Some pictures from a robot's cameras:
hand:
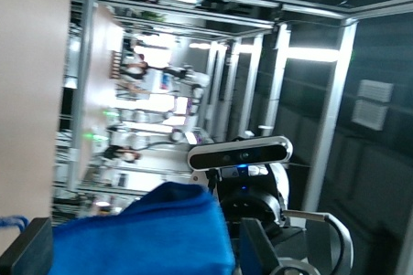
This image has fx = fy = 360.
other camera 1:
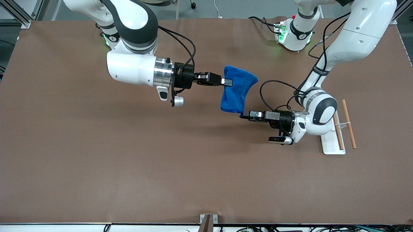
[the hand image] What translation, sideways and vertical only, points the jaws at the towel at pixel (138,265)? Left by 0.5 centimetres / down by 1.8 centimetres.
